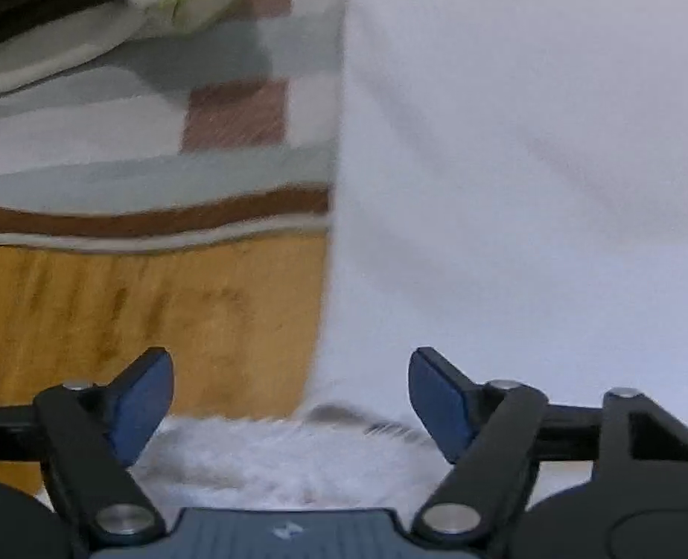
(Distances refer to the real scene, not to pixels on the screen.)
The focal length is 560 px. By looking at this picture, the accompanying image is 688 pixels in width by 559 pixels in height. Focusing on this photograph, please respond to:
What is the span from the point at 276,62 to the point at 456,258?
0.188 meters

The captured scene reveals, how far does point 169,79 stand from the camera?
0.364m

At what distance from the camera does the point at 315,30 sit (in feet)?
1.213

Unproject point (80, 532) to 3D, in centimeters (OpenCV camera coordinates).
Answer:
(-3.2, 3.3, 6.0)

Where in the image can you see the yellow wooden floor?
[17, 327]

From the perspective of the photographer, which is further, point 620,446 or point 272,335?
point 272,335

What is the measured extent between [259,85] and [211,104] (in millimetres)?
34

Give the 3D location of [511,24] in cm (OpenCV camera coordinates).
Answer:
(12.3, -17.8, 35.6)

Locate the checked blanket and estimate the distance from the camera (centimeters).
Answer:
(53,126), 35.9 centimeters

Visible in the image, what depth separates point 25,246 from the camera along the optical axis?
1.072 feet

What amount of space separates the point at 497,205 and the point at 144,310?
8.21 inches

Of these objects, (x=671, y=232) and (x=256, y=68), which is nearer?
(x=671, y=232)

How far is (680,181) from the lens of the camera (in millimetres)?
297

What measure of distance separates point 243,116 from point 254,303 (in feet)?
0.416

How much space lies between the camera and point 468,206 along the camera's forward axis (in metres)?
0.301

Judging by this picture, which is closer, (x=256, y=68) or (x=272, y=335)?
(x=272, y=335)

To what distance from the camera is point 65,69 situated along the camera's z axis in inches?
14.89

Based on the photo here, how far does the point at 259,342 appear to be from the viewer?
298mm

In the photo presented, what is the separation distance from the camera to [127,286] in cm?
31.3
